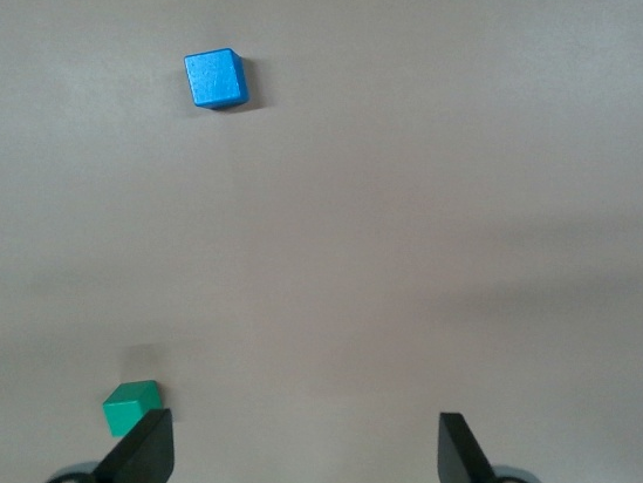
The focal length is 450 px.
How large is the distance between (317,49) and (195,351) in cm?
40.1

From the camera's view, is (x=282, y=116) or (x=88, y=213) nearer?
(x=282, y=116)

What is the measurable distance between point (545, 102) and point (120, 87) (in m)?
0.479

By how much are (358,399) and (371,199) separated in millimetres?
269

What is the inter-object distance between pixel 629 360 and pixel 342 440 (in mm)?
397

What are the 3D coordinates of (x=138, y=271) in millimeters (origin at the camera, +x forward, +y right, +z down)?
(575, -229, 38)

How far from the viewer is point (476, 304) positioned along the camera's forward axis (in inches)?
22.10

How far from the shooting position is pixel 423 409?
1.969ft

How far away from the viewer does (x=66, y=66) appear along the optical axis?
52.3 cm

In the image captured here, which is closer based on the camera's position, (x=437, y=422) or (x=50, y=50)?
(x=50, y=50)

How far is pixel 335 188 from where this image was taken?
1.764 ft

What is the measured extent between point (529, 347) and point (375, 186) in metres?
0.291

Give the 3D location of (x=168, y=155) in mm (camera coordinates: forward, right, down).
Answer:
(539, -179, -100)

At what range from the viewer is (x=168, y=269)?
1.877 ft

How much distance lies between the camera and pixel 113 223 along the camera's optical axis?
22.13 inches

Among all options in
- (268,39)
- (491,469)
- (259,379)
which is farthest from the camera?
(259,379)

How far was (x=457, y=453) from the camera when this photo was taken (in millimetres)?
119

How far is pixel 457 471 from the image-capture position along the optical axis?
12.1 centimetres

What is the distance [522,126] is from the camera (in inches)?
20.07

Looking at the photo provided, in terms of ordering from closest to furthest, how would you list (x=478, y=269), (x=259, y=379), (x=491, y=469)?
(x=491, y=469)
(x=478, y=269)
(x=259, y=379)

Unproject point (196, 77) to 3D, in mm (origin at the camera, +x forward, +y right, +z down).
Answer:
(471, -127, -166)

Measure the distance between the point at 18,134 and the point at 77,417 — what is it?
38.0 cm

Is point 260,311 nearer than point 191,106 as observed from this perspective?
No
